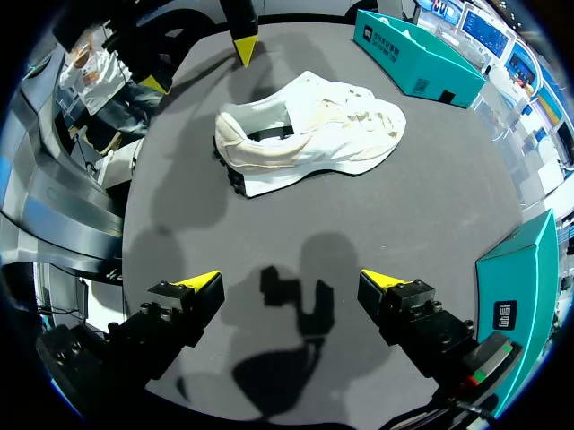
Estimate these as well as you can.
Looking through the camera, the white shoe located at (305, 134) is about 7.4 inches away.
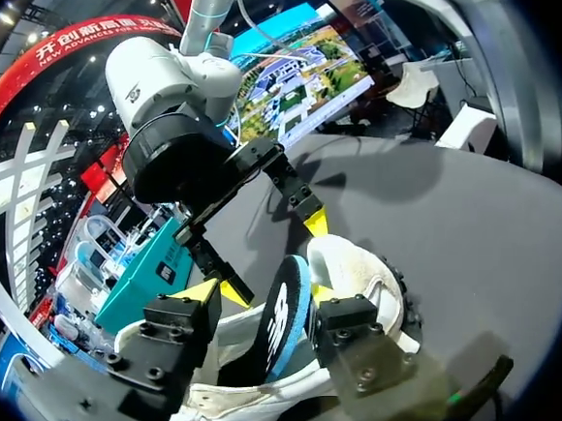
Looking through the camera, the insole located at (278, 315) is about 3.8 inches away.
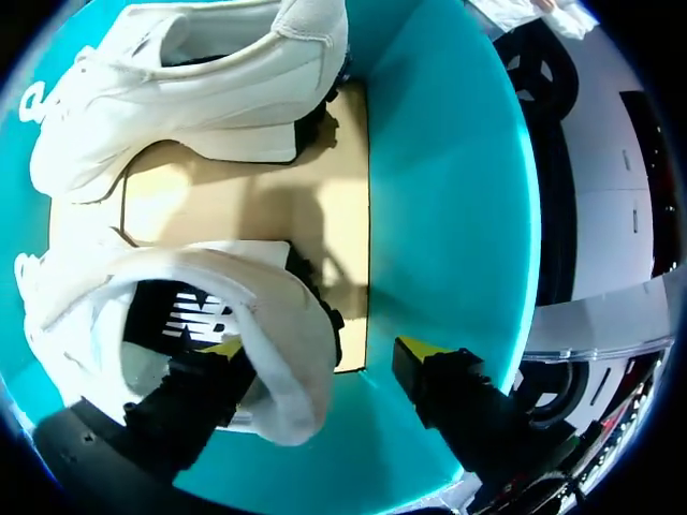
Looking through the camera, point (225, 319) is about 4.5 inches away.
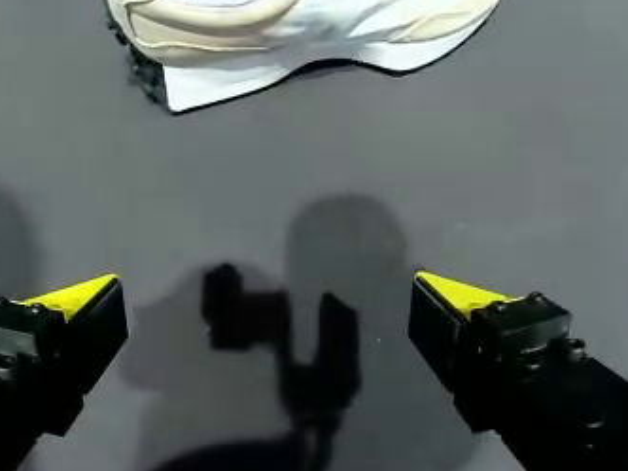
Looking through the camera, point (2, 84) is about 9.0 inches away.
